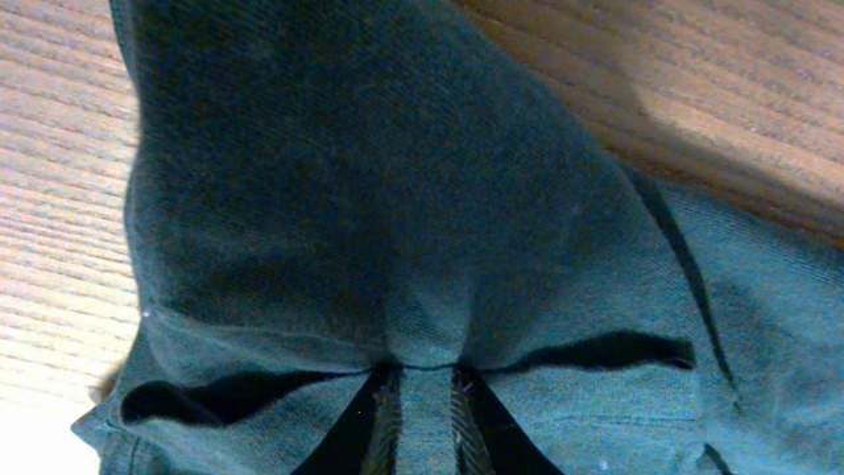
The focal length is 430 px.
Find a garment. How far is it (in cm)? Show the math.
Pixel: (438, 294)
Edge pixels: (128, 237), (801, 237)
Apparent span = 801 - 128 = 673 px
Actual span ≈ 14.1 cm
Distance = focal length · actual span / apparent span = 430 · 14.1 / 673 = 9.0 cm
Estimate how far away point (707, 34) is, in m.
0.076
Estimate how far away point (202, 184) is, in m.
0.077
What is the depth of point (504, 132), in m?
0.075
